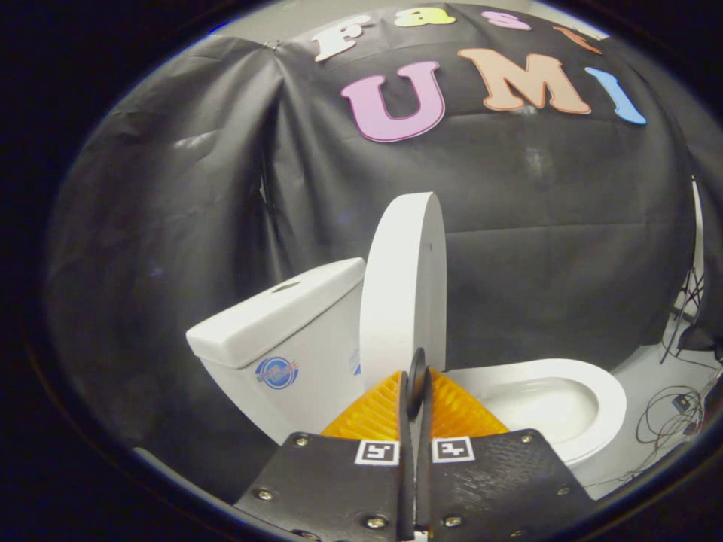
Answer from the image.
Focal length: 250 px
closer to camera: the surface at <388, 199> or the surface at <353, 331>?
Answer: The surface at <353, 331>.
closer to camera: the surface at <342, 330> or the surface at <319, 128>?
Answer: The surface at <342, 330>.
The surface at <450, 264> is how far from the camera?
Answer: 64.5 cm.
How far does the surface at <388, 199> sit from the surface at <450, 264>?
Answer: 27.5 cm.
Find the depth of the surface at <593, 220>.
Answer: 43.2 cm.
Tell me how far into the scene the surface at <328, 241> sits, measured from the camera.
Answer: 73.9 cm.
